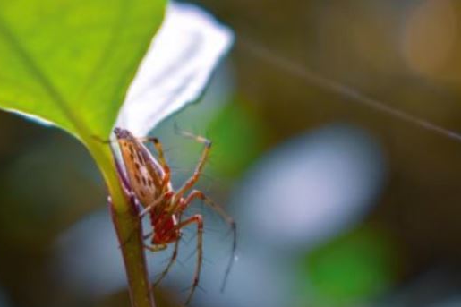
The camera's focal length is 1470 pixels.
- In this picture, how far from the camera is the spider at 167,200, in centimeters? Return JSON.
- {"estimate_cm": 11.2}
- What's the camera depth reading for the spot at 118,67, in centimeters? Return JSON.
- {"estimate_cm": 9.7}
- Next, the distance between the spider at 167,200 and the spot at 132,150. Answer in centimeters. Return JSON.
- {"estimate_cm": 0.5}
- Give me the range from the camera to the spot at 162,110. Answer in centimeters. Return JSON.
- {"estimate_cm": 11.8}
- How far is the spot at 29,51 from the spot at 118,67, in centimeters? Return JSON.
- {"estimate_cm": 0.6}
